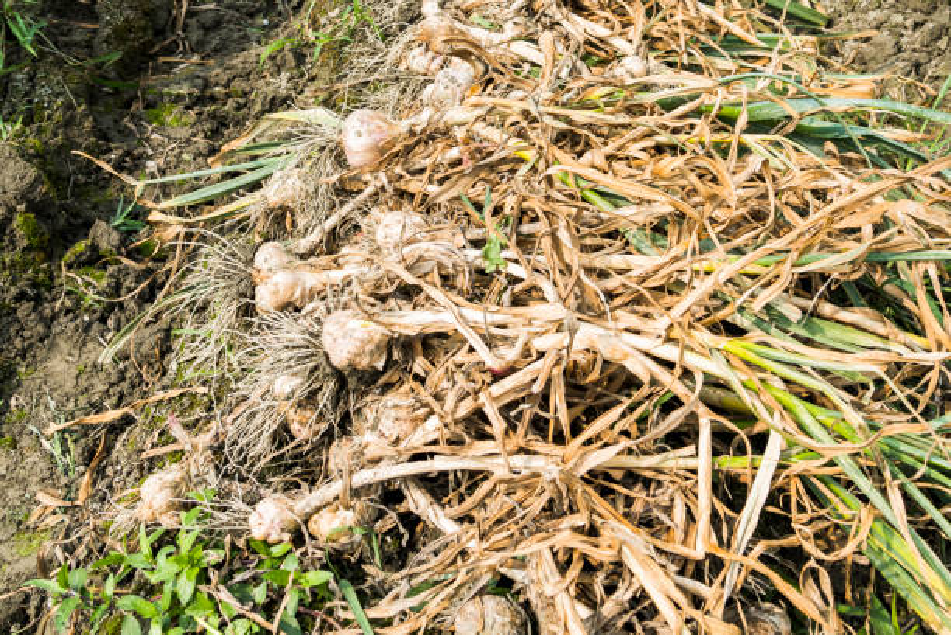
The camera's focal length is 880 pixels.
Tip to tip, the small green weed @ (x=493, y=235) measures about 6.2 cm.
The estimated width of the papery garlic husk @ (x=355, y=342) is 5.3 cm.
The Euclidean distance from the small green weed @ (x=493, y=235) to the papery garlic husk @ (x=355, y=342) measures 13.3 cm.
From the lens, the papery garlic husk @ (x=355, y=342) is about 66.2 cm away.
